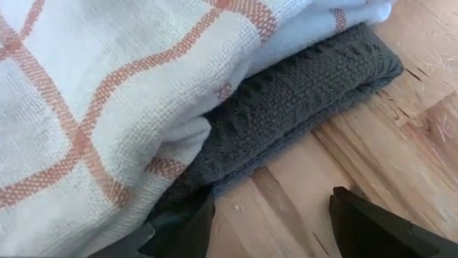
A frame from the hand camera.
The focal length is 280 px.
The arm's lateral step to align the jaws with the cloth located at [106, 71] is 5.2 cm to the left.
